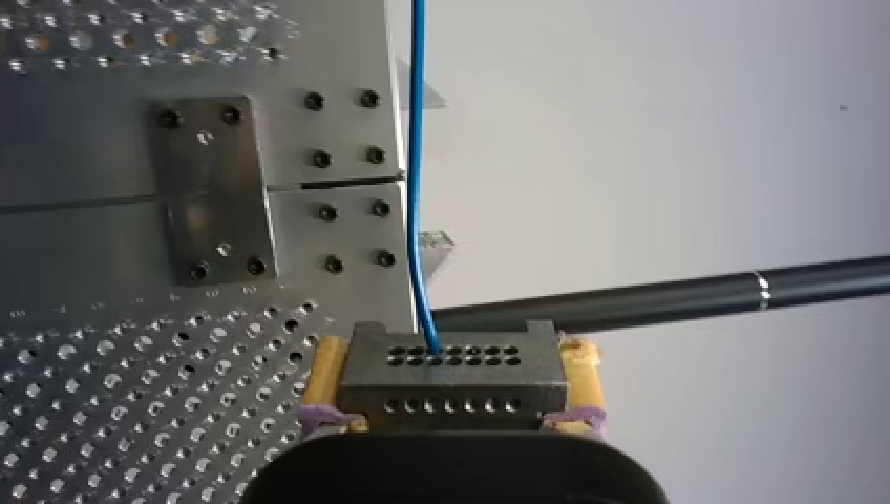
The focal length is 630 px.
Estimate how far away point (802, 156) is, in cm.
43.0
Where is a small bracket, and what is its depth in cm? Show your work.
Position in the image: (202, 129)
Opposite edges: (198, 98), (226, 281)
Size in the image = √((226 - 198)² + (281 - 98)²) = 185 px
Real size ≈ 9.7 cm
Depth = focal length · real size / size in the image = 630 · 9.7 / 185 = 33.0 cm
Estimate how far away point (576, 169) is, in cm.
40.5
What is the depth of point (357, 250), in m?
0.365
